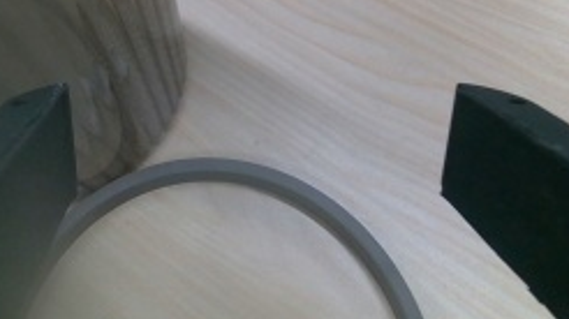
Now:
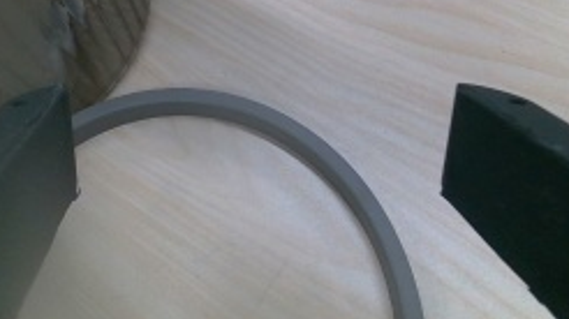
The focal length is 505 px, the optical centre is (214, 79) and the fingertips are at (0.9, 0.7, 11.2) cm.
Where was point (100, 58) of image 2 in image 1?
[141, 122]
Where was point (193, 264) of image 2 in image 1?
out of view
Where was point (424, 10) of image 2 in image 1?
[439, 90]
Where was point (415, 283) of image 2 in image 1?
out of view
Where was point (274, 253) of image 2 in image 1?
[305, 317]
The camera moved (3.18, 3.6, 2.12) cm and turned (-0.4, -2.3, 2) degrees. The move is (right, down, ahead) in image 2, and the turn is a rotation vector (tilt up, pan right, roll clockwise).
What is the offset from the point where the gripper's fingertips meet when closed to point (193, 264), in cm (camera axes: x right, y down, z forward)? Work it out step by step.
Match in image 1: out of view, so can't triangulate
Depth ≈ 22.4 cm
Right of the camera = (x − centre x) × depth / focal length = (193 − 214) × 22.4 / 505 = -0.9 cm
Down from the camera = (y − centre y) × depth / focal length = (264 − 79) × 22.4 / 505 = 8.2 cm
Offset = (right, down, depth) − fingertips = (-0.9, 8.2, 22.4) − (0.9, 0.7, 11.2) = (-1.8, 7.5, 11.2) cm
Between the fingers? no
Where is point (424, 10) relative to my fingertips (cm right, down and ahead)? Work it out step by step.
Match in image 1: (439, 90)
Lens distortion: small
Without the rotation = (439, 90) rotated by (0.4, 2.3, -2) degrees = (464, 78)
Parallax in y = 78 − 10 = 68 px
Pixels from centre = 78 − 79 = -1 px
Depth = (focal length × move down − pixels from centre × move ahead) / parallax = (505 × 3.6 − (-1) × 2.12) / 68 = (1818 − (-2.12)) / 68 = 1820.12 / 68 = 26.8 cm
Right of the camera = (x − centre x) × depth / focal length = (424 − 214) × 26.8 / 505 = 11.1 cm
Down from the camera = (y − centre y) × depth / focal length = (10 − 79) × 26.8 / 505 = -3.7 cm
Offset = (right, down, depth) − fingertips = (11.1, -3.7, 26.8) − (0.9, 0.7, 11.2) = (10.2, -4.4, 15.6) cm
Between the fingers? no
